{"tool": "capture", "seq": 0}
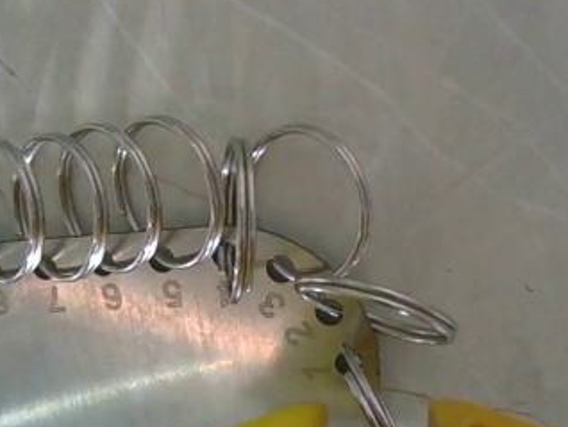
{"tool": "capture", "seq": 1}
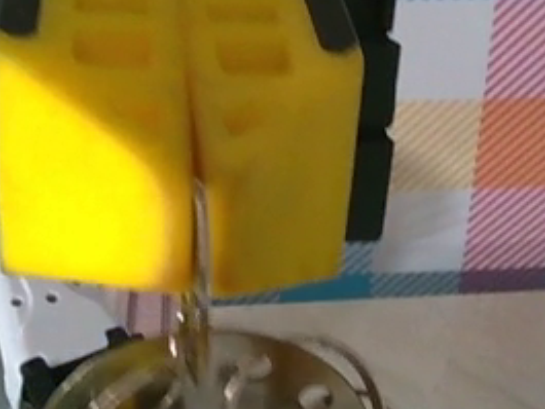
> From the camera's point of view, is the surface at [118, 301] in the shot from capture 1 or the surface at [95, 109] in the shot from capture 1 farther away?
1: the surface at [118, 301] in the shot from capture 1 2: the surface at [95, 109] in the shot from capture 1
1
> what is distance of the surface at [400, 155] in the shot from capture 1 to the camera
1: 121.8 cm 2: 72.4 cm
2
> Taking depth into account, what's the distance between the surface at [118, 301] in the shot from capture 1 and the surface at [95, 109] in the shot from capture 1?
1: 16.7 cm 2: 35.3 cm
2
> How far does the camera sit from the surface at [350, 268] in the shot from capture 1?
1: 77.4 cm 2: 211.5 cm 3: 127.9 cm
1
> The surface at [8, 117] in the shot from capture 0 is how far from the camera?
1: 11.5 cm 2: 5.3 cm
1
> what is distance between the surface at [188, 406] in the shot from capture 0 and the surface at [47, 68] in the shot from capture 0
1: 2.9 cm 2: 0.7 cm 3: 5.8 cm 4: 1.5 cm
3
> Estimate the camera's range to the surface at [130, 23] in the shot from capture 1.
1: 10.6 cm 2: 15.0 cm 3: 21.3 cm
1
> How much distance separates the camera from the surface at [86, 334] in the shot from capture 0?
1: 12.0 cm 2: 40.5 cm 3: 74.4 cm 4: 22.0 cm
1
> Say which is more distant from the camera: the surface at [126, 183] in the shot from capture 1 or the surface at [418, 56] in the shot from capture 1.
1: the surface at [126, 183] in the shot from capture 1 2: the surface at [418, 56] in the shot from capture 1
2
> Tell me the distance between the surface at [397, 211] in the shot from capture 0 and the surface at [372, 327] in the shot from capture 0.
1.8 cm.
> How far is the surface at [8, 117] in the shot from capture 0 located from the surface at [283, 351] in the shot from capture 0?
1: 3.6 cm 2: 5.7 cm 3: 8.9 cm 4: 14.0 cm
2
